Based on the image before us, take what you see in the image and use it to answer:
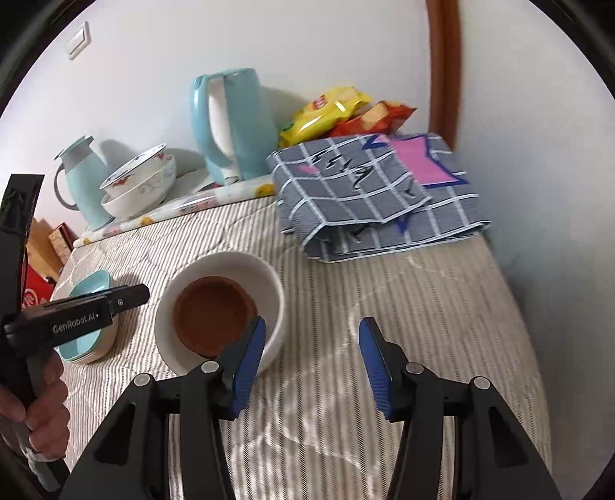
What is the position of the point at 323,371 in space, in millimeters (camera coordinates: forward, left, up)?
(191, -10, -95)

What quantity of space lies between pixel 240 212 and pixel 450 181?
0.306 meters

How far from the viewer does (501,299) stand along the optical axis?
0.662ft

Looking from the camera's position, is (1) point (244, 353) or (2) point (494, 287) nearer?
(1) point (244, 353)

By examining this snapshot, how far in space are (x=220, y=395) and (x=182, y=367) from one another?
120mm

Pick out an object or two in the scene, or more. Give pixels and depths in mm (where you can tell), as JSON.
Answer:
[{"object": "brown bowl", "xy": [213, 318]}, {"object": "white bowl", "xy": [277, 296], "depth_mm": 184}, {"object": "brown wooden post", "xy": [443, 69]}, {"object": "switch", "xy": [79, 40]}]

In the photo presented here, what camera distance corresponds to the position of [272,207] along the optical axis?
0.341 meters

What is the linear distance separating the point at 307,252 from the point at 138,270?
278 mm

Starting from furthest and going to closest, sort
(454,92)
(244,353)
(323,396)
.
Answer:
(454,92) → (323,396) → (244,353)

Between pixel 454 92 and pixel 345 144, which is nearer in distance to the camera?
pixel 345 144

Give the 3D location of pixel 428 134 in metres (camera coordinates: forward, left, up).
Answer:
(0.311, -0.188, 0.207)

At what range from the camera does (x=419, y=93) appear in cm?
39.2

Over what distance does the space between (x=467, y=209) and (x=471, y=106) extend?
288 millimetres

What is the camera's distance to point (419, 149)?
284mm

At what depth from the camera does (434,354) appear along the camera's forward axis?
0.184 meters

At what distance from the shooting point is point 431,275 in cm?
23.7

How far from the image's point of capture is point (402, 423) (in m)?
0.150

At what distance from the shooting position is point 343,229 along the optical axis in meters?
0.268
